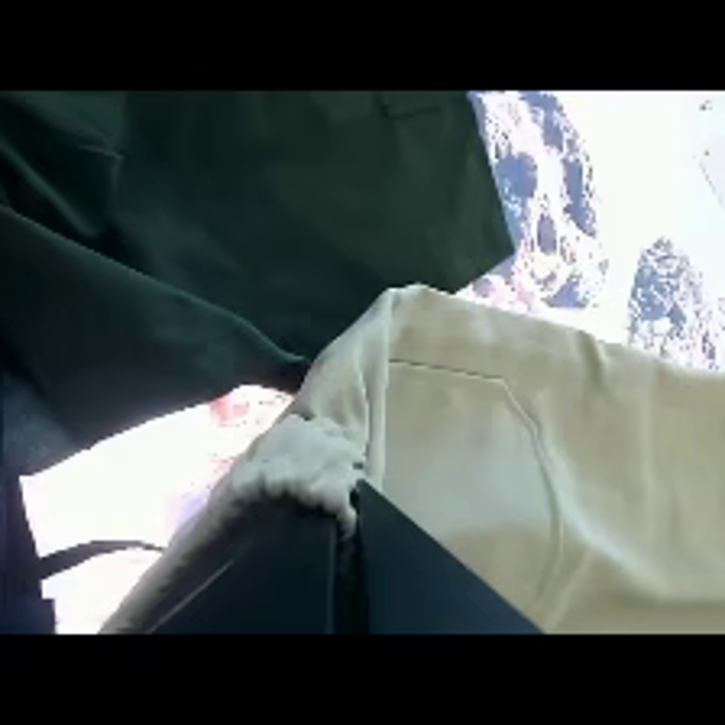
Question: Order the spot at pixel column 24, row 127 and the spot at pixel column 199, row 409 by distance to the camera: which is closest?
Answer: The spot at pixel column 24, row 127.

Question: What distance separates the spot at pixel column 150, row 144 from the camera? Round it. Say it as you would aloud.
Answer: Twenty-eight centimetres.

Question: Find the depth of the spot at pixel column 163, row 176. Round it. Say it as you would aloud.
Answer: Twenty-eight centimetres.

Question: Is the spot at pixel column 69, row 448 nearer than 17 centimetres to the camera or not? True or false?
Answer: False.

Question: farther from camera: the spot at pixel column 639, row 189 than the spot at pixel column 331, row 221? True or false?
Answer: True.

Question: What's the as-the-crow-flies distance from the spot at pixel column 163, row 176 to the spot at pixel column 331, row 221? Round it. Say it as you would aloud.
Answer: Eight centimetres.

